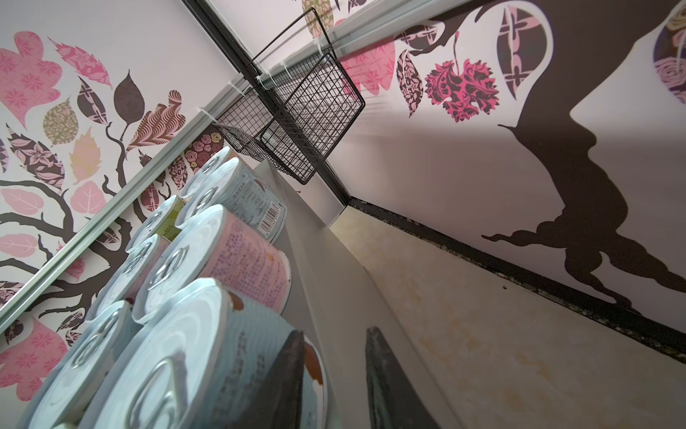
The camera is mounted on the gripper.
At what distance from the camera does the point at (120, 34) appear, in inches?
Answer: 18.7 inches.
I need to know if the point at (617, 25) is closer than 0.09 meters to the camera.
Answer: No.
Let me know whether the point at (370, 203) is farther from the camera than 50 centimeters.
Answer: Yes.
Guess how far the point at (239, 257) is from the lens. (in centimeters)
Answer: 14.1 centimeters.
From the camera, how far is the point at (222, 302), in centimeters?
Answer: 9.1 centimeters.
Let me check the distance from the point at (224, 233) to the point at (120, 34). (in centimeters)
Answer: 59.0 centimeters.
